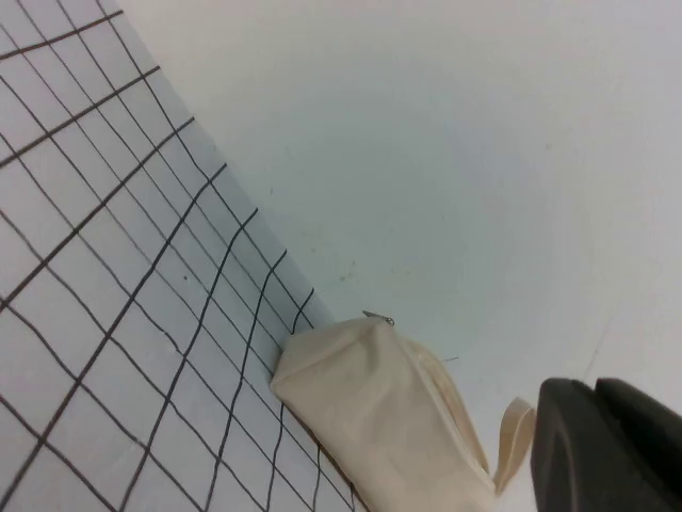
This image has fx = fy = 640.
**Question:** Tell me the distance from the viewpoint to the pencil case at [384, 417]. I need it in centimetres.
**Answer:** around 44.7 centimetres

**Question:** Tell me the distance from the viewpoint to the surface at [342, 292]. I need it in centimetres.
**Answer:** around 60.1 centimetres

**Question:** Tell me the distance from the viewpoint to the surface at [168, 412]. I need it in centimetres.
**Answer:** around 35.9 centimetres

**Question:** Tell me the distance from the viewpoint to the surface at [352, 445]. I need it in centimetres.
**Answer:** around 45.7 centimetres

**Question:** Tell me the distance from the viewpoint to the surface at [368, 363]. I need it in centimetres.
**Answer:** around 45.1 centimetres

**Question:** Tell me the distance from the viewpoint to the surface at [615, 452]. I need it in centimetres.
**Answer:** around 8.5 centimetres

